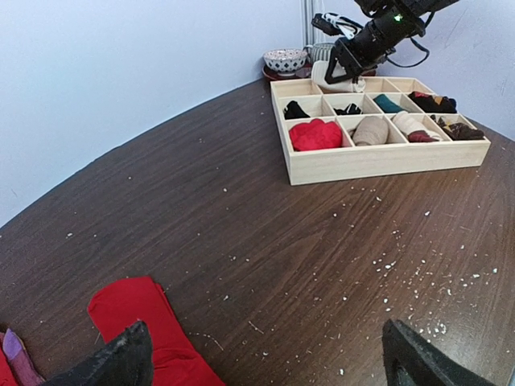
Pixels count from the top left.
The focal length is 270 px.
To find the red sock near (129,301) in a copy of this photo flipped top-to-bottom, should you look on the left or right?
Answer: left
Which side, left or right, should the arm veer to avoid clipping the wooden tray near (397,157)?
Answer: left
